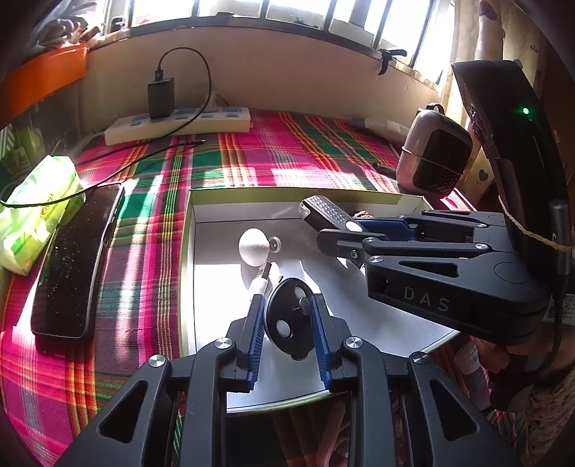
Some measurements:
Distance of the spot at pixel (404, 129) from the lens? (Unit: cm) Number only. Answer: 41.3
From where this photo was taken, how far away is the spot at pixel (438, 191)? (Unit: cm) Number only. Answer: 28.5
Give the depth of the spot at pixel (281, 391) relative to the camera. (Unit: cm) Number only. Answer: 10.8
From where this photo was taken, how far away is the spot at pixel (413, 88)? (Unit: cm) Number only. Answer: 43.7
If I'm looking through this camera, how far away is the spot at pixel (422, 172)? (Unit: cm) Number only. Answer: 26.3
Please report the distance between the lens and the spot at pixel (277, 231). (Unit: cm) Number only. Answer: 18.6
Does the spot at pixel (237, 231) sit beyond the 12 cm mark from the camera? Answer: yes
